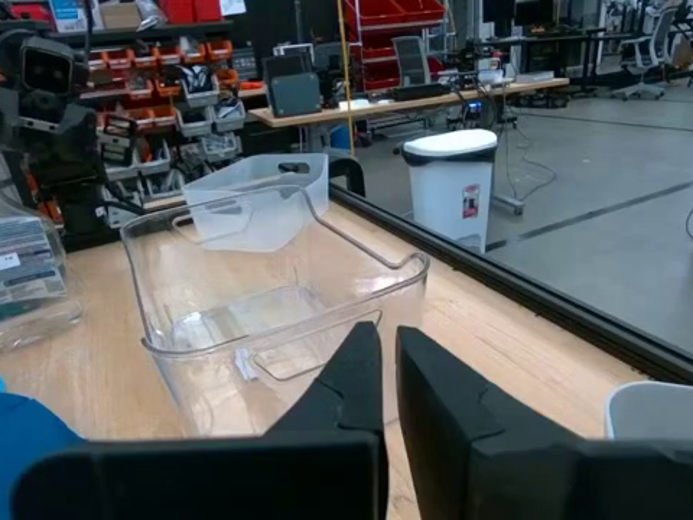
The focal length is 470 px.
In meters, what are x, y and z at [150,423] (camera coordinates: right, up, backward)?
(-0.138, -0.116, -0.328)

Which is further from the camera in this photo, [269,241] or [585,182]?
[585,182]

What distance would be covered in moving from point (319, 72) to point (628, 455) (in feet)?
8.18

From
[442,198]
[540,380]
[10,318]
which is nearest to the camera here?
[540,380]

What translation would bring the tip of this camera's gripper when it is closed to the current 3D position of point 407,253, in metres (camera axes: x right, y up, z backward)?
(0.060, 0.026, -0.432)

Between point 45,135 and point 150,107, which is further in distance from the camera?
point 150,107

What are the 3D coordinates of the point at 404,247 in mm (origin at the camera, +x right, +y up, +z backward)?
(70, 14, -556)

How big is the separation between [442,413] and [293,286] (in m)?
0.44

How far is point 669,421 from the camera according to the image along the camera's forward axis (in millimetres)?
207

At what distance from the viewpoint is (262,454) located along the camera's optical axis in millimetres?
35

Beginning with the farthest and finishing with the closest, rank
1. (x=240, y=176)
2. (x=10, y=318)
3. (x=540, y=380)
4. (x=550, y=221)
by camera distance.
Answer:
(x=550, y=221)
(x=240, y=176)
(x=10, y=318)
(x=540, y=380)

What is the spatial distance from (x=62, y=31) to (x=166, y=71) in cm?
44.2

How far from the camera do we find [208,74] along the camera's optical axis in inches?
86.51

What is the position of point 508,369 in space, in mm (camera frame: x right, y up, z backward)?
(119, -80, -340)

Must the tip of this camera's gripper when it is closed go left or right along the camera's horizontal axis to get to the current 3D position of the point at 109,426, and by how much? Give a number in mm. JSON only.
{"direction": "left", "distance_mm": 180}

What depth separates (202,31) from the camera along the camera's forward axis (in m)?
2.30

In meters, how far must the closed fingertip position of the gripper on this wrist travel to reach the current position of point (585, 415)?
0.24

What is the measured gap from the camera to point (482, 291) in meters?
0.45

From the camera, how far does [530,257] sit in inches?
90.21

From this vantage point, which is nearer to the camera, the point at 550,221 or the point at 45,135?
the point at 45,135

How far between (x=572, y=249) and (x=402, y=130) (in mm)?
2677

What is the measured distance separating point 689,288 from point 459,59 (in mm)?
1873

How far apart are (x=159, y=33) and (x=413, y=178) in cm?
137.5

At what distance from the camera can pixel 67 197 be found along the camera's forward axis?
25.32 inches

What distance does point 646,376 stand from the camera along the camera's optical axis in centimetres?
31.4

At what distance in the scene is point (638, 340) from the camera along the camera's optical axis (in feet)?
1.08

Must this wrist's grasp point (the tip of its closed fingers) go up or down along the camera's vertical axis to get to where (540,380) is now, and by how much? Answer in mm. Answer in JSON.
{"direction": "down", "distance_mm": 65}
